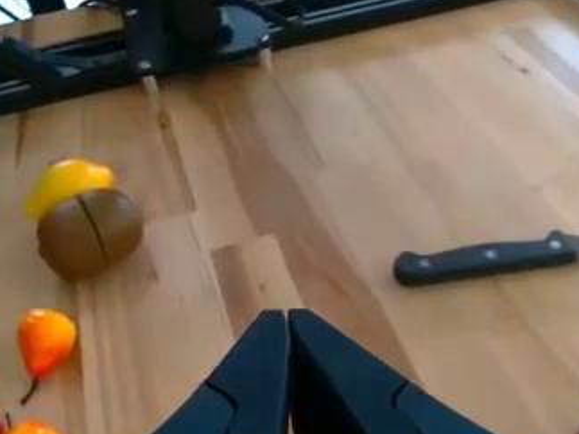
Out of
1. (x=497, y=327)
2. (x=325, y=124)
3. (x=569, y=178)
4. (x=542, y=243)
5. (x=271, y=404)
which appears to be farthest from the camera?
(x=325, y=124)

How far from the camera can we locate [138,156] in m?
0.450

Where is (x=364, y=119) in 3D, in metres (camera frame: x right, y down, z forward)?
(0.059, -0.077, 0.468)

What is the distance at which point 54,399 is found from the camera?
307 mm

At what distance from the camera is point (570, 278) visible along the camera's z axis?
0.353 m

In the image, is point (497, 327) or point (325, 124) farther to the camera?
point (325, 124)

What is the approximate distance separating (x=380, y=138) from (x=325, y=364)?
0.385 m

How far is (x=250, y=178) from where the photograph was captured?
42.7 cm

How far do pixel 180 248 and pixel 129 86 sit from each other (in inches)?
8.28

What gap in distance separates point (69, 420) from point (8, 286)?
0.113 metres

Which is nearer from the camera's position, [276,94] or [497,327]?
[497,327]

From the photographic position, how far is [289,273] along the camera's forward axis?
0.364 m

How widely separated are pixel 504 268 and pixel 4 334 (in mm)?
304

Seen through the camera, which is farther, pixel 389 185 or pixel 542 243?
pixel 389 185

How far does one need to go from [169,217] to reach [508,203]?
0.752ft

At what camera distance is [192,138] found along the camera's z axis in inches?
18.23

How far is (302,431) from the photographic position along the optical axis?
8.8 cm

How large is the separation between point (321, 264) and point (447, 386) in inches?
4.10

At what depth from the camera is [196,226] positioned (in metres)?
0.394

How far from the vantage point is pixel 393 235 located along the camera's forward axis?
0.382m

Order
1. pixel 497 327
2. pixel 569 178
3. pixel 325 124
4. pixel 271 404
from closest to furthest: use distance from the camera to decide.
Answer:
pixel 271 404
pixel 497 327
pixel 569 178
pixel 325 124

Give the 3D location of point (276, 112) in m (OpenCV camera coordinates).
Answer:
(-0.011, -0.086, 0.482)

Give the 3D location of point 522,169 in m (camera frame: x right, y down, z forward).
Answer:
(0.161, -0.033, 0.419)
